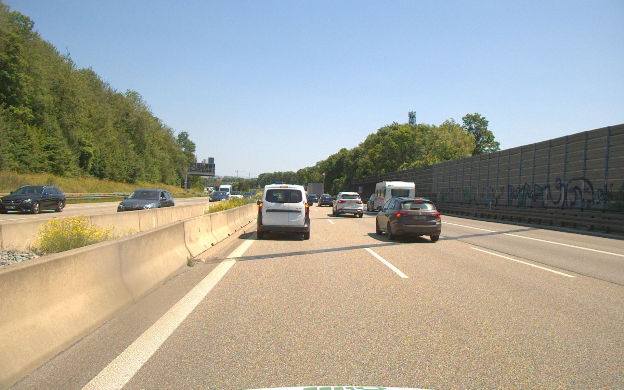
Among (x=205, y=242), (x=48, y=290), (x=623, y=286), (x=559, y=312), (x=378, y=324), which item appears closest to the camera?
(x=48, y=290)

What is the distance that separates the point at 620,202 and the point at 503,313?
2176 centimetres

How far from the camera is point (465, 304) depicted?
7.49 meters

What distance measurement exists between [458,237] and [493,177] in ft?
74.2

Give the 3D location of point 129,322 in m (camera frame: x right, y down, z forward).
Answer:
(-2.16, 1.44, 6.06)

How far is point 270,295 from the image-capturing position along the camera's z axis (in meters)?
7.83

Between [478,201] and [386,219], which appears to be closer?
[386,219]

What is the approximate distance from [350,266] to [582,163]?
22120mm

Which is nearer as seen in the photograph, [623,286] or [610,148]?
[623,286]

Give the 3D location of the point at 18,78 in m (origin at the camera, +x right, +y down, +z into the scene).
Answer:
(-32.41, -11.71, 56.97)

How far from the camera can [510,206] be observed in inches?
1480

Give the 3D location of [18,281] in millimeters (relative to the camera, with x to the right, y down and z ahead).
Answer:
(-2527, 723, 4446)

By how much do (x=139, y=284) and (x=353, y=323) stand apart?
10.5 ft

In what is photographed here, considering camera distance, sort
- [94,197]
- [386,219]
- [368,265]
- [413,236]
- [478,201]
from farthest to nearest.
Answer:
[94,197] → [478,201] → [386,219] → [413,236] → [368,265]

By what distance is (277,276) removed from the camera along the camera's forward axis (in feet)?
32.1

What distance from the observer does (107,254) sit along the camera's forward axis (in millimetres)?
6473

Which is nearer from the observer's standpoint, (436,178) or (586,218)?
(586,218)

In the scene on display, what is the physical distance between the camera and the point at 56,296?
507 cm

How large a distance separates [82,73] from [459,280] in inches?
2972

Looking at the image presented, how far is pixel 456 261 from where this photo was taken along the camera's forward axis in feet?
40.4

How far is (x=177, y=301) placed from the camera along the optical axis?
735 cm

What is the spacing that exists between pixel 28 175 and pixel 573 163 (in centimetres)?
5120

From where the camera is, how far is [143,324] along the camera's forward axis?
19.8 ft
